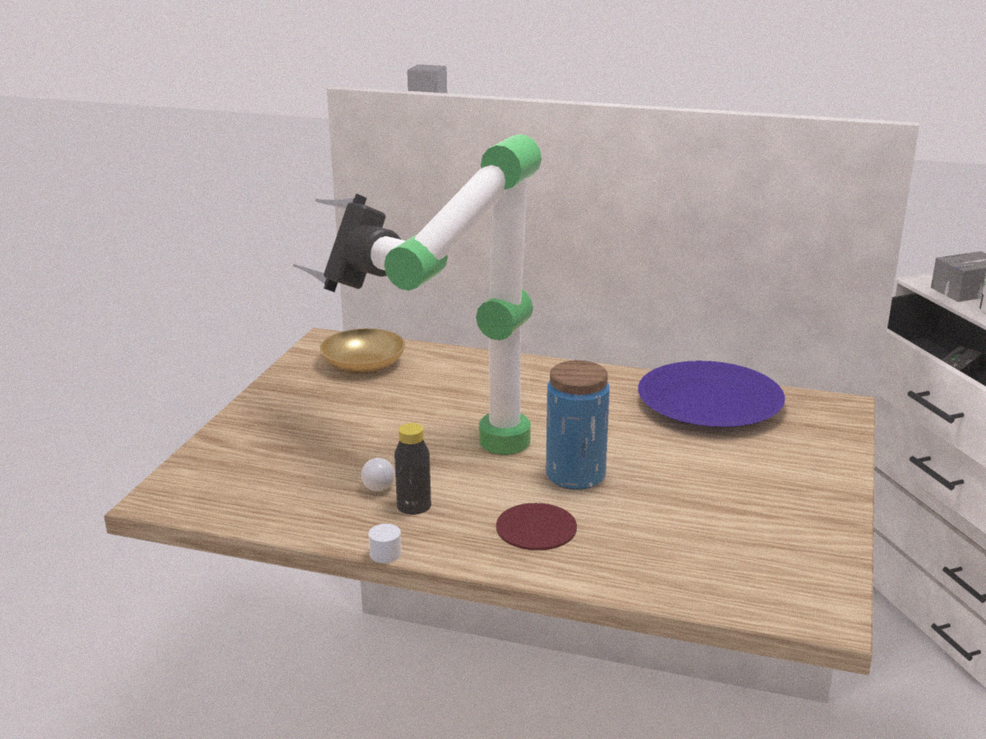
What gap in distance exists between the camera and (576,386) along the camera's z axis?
1397mm

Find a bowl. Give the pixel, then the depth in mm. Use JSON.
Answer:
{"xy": [362, 350], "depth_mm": 1838}

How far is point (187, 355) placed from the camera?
3518 millimetres

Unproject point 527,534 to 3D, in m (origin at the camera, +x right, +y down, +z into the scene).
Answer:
(0.041, 0.198, 1.367)

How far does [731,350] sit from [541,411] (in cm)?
40.6

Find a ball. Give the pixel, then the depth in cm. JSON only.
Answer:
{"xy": [378, 475], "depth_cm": 143.8}

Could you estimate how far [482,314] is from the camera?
1.470 meters

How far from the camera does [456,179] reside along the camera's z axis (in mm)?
1900

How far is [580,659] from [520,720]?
0.677ft

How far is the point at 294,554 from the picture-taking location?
53.25 inches

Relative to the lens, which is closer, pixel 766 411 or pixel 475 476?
pixel 475 476

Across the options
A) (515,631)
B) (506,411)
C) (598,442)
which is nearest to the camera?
(598,442)

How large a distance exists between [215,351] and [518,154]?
7.781 ft

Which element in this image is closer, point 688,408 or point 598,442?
point 598,442

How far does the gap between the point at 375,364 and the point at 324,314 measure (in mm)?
2110

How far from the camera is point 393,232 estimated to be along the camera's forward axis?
1.434 m

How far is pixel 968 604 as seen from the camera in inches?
84.87

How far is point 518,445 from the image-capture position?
1.540 m

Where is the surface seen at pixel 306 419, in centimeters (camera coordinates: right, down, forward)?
(-26.8, 7.3, 163.9)
